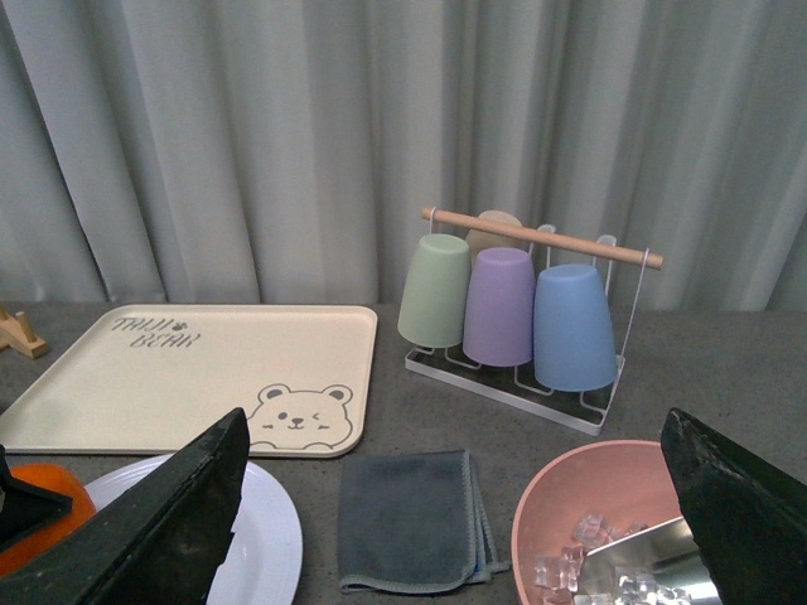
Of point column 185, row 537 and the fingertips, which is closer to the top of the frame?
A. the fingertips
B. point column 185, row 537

A

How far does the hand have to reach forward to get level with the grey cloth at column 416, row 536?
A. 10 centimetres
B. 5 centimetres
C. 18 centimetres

C

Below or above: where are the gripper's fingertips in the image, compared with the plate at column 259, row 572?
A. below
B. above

B

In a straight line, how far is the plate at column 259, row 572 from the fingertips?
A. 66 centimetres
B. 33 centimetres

B

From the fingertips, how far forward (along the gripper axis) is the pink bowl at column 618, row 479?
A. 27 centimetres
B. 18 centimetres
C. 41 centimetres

B

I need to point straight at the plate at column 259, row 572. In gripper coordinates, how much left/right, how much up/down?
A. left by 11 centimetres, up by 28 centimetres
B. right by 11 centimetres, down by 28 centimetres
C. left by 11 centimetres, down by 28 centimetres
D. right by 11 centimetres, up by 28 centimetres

C

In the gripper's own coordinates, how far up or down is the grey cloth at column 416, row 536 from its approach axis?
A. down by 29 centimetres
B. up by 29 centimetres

A

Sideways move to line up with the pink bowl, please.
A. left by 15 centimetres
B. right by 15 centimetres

B

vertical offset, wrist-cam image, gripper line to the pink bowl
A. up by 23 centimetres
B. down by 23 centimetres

B

